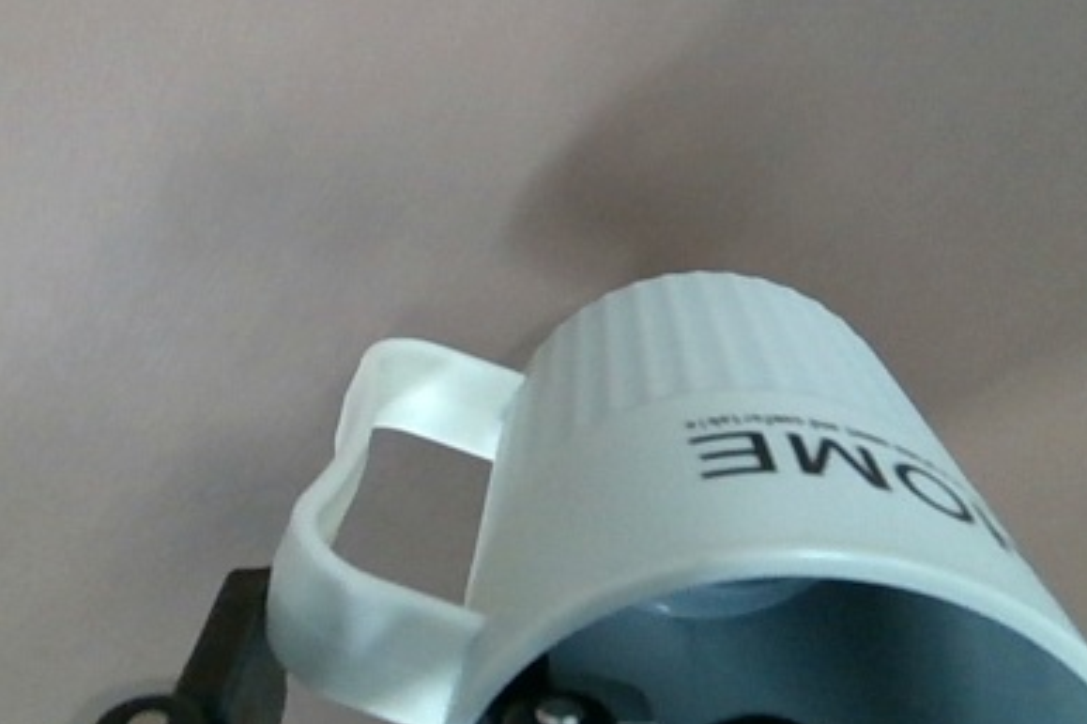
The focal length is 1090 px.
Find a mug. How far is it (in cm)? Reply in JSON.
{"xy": [733, 531], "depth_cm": 11.8}
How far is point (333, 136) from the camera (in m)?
0.236
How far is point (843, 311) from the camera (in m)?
0.232
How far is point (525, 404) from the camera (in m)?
0.180
